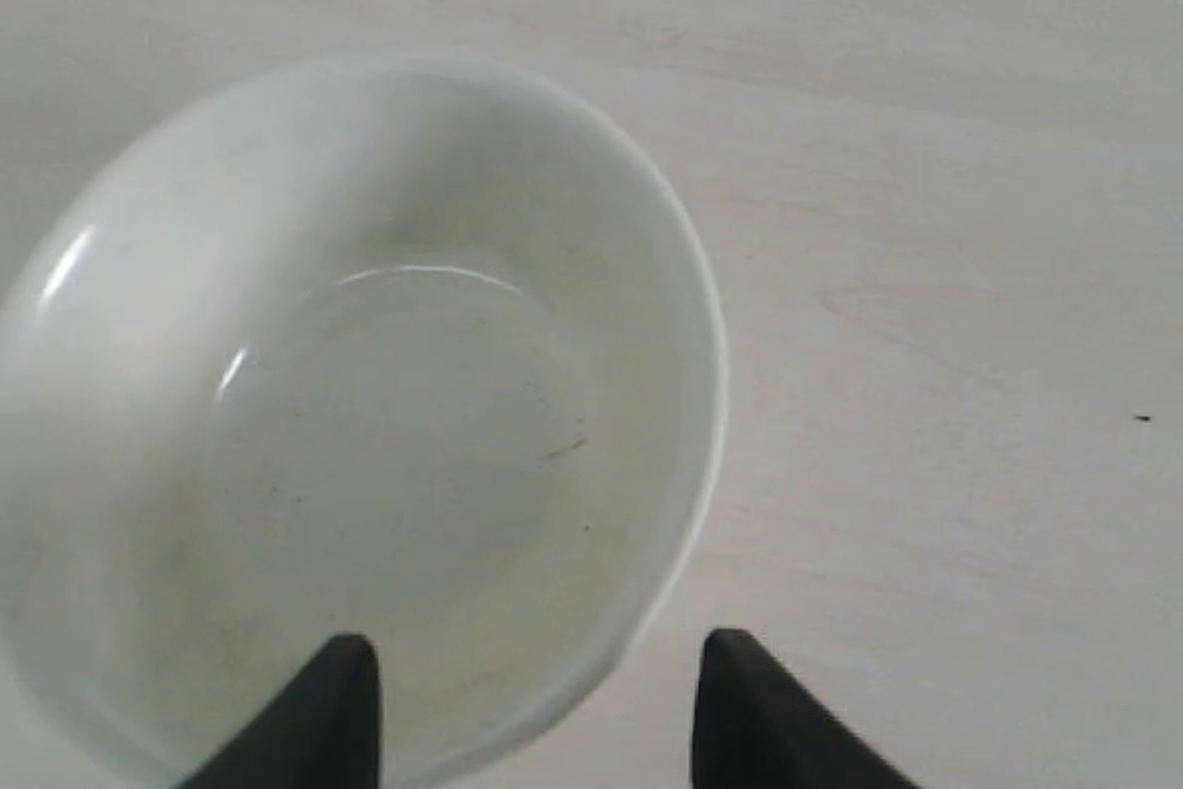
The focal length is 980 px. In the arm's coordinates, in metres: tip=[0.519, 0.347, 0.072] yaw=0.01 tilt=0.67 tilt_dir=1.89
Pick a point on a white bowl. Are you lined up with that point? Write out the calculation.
White bowl: pixel (363, 359)
Going straight down, the gripper lands at: (615, 709)
Gap right in the picture ≈ -0.054 m
Gap up in the picture ≈ 0.073 m
Picture right, in the arm's axes = (cos(yaw), sin(yaw)) = (cos(0.01), sin(0.01)) = (1.000, 0.010)
Picture up, in the arm's axes = (-sin(yaw), cos(yaw)) = (-0.010, 1.000)
Move = gap right * picture right + gap up * picture up = -0.054 * (1.000, 0.010) + 0.073 * (-0.010, 1.000) = (-0.055, 0.072) m
Goal = tip + move = (0.519, 0.347) + (-0.055, 0.072) = (0.464, 0.419) m
Length of the move = sqrt((-0.055)^2 + 0.072^2) = 0.091 m
Lined up (within 0.02 m)? 0.091 >= 0.02, so no
